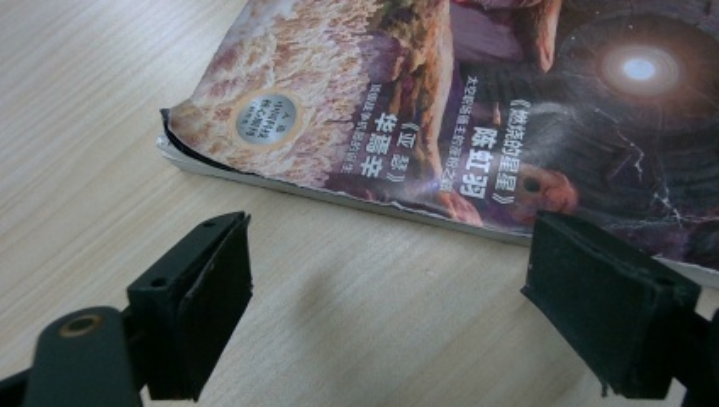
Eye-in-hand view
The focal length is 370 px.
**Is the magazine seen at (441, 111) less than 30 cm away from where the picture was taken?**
Yes.

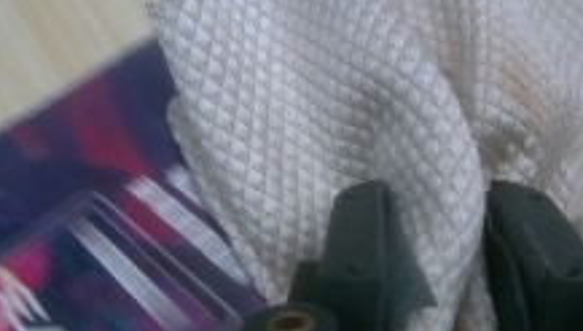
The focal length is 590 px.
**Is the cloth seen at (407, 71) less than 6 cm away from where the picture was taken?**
No.

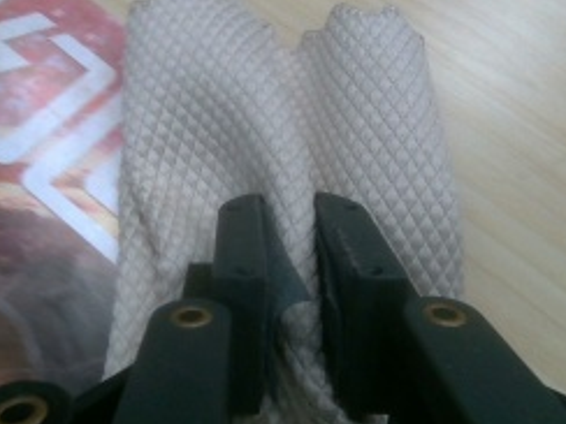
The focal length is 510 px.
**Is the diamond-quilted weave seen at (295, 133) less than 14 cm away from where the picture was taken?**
Yes.

